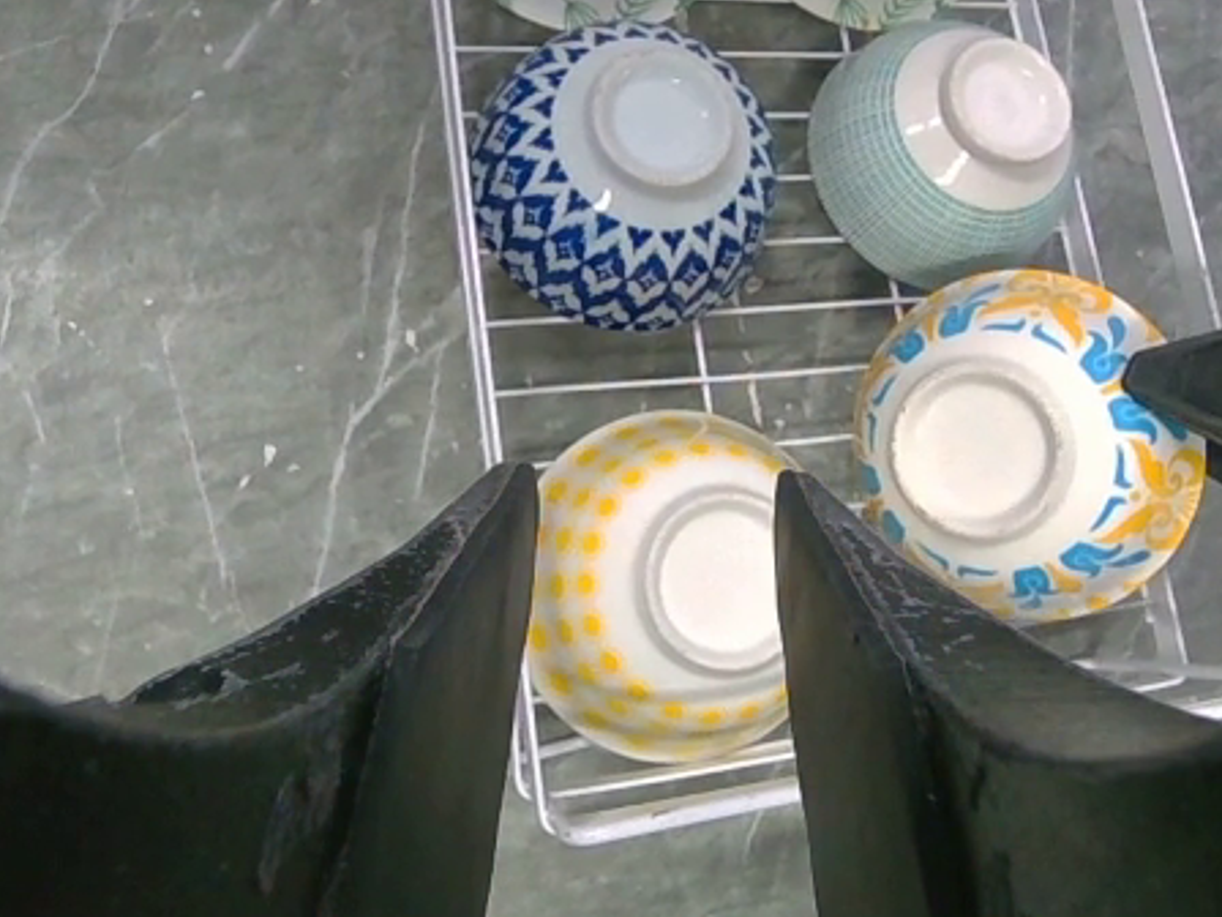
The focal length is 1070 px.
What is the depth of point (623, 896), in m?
0.391
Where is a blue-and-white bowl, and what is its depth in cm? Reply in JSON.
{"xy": [626, 148], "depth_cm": 34.4}
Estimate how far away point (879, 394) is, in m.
0.362
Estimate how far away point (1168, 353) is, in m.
0.321
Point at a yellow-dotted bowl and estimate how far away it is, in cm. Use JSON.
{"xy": [656, 631], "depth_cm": 32.0}
